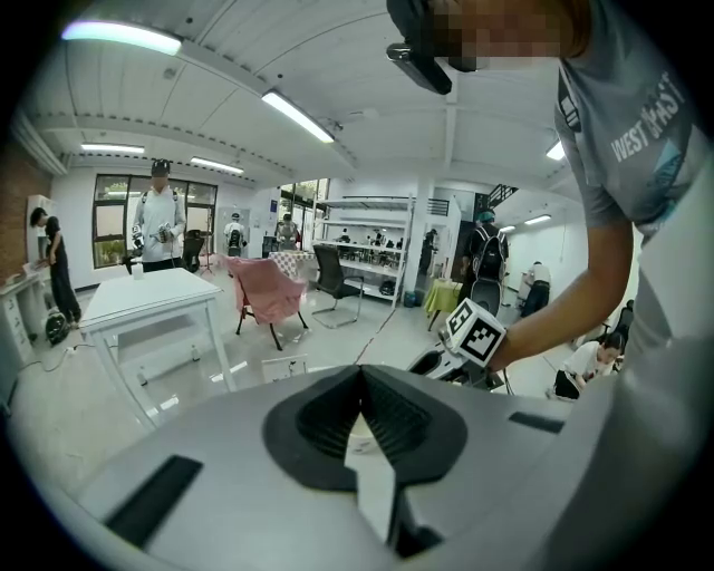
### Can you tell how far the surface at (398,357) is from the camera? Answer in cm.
146.6 cm or so.

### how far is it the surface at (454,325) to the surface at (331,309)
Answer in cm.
It's about 214.2 cm.

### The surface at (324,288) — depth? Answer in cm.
Somewhere near 187.0 cm.

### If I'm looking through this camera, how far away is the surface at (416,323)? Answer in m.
Its depth is about 2.184 m.

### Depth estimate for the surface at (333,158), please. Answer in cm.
About 284.5 cm.

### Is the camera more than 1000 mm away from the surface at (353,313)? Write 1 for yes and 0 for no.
1

